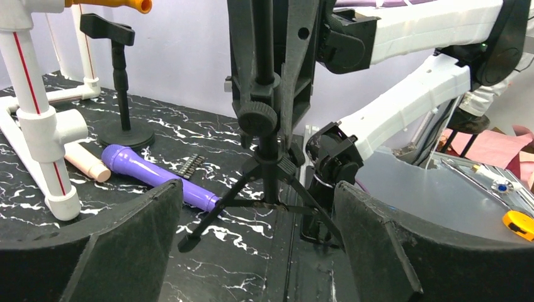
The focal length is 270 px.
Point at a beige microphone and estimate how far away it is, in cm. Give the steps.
Pixel: (80, 157)
Edges: (80, 170), (92, 154)
Apparent size = √((92 − 80)² + (170 − 154)²) = 20 px
Physical size ≈ 3.3 cm
Depth = focal length × physical size / apparent size = 270 × 3.3 / 20 = 44.5 cm
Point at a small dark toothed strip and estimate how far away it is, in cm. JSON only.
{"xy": [195, 160], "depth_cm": 54.7}
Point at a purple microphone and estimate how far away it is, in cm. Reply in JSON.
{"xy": [121, 160], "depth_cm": 45.9}
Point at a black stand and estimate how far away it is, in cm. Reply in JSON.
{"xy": [130, 133], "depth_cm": 56.2}
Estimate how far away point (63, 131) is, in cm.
31.4
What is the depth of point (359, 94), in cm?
67.2
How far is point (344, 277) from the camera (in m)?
0.392
